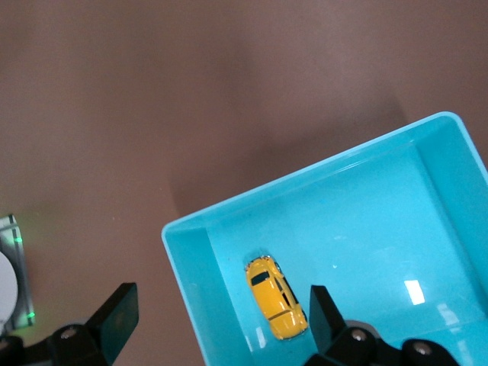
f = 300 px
Going straight from the turquoise bin at (x=427, y=198) to the yellow beetle car at (x=276, y=297) covers 9 inches.
In reality, the yellow beetle car is 2 inches wide.
At its longest, the yellow beetle car measures roughly 4 inches.
The distance from the camera to the yellow beetle car is 14 inches.
